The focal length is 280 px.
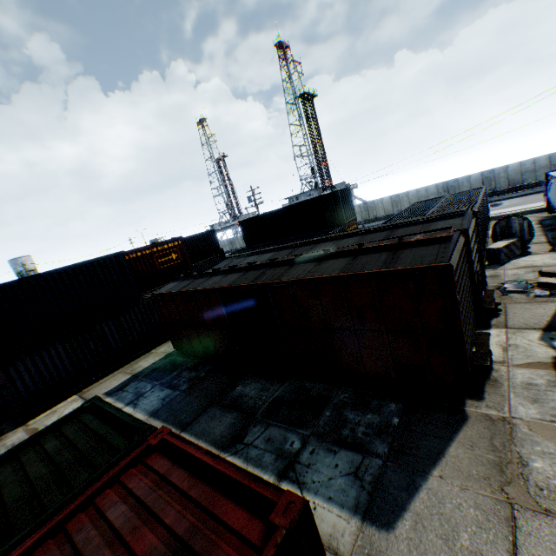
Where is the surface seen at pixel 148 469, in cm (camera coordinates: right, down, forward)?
(-165, 245, 355)

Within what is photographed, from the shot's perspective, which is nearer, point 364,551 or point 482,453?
point 364,551

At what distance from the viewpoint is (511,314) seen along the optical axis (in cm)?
955

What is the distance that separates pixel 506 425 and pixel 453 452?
135 cm

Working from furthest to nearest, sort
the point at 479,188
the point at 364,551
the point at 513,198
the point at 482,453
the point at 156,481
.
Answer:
the point at 513,198 → the point at 479,188 → the point at 482,453 → the point at 364,551 → the point at 156,481

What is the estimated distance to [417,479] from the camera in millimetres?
5309

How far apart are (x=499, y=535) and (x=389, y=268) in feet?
15.7

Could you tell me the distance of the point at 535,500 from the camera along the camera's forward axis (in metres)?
4.47

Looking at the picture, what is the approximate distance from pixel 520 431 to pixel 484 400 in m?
0.98

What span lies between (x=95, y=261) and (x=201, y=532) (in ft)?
50.2

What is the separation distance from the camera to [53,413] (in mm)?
12359

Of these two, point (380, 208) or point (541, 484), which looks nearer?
point (541, 484)

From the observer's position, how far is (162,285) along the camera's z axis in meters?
20.0

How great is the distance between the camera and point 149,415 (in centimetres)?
998

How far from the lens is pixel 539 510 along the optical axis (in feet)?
14.3

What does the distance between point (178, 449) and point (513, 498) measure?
17.9 ft

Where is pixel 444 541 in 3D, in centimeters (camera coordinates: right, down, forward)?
(258, 409, 431)

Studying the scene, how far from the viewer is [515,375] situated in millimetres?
7000

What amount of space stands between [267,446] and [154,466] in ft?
13.9

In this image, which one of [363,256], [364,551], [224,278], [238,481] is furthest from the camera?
[224,278]

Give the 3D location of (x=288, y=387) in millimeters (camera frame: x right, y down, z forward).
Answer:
(361, 3628, 9250)

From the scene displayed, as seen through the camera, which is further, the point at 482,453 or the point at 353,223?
the point at 353,223

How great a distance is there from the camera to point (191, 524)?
2.69m
